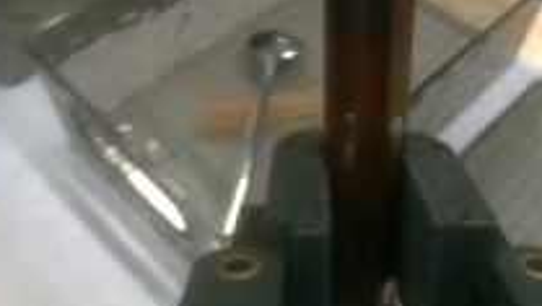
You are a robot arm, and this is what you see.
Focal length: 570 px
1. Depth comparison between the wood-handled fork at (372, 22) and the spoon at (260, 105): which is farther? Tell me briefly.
The spoon, by depth.
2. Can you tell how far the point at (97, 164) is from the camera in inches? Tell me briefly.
The camera is 12.2 inches from the point at (97, 164).
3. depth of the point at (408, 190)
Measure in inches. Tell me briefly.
The camera is 3.4 inches from the point at (408, 190).
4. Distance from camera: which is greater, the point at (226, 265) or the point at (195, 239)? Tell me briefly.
I'd go with the point at (195, 239).
